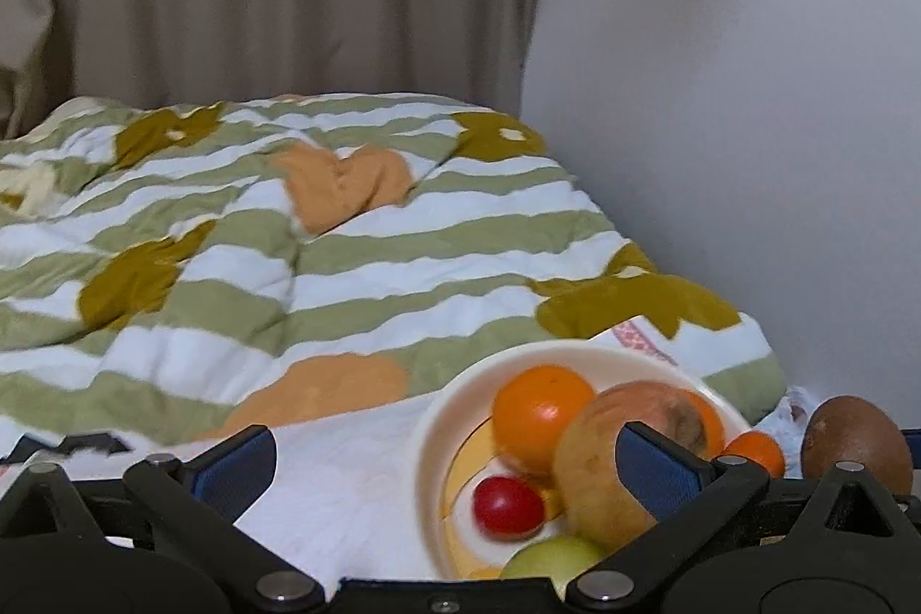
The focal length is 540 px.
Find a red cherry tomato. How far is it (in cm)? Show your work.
Pixel: (506, 506)
Endpoints: (471, 508), (545, 508)
Apparent size = 545 - 471 = 74 px
Actual size ≈ 3.4 cm
Depth = focal length * actual size / apparent size = 540 * 3.4 / 74 = 24.8 cm
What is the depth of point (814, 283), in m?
0.64
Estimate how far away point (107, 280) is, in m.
0.59
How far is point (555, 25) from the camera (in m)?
1.06
